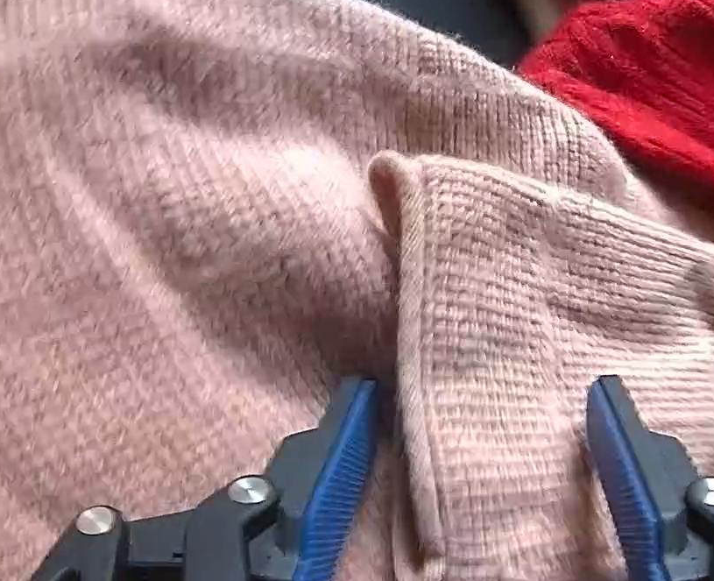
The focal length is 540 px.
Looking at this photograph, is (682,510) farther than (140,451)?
No

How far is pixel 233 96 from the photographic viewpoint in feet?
0.402

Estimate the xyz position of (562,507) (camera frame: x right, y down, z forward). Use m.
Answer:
(0.047, 0.054, 0.116)

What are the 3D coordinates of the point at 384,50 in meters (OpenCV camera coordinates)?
(0.005, -0.066, 0.139)

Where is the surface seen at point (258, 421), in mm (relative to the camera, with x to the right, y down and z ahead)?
(-22, 29, 116)

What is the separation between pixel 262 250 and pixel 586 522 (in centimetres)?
10.1

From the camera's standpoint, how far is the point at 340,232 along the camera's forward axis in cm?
12.1

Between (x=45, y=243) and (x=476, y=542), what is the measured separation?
0.109m

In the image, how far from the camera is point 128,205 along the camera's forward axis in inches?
4.26

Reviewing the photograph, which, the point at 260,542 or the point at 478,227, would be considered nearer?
the point at 260,542

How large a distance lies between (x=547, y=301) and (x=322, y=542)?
0.268 ft

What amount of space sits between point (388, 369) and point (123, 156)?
0.254 feet

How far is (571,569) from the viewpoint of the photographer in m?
0.112

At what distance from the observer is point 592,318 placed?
0.136 metres

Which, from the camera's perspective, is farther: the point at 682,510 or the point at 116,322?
the point at 116,322

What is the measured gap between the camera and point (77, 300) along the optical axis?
0.100 meters

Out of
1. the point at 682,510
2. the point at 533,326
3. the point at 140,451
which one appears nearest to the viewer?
the point at 682,510

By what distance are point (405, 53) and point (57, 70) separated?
9.4cm

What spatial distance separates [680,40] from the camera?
0.177 meters

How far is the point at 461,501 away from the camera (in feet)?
0.358

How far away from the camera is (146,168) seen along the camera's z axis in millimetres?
111

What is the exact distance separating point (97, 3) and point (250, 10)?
41 millimetres

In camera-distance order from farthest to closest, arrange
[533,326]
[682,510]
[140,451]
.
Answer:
[533,326] > [140,451] > [682,510]
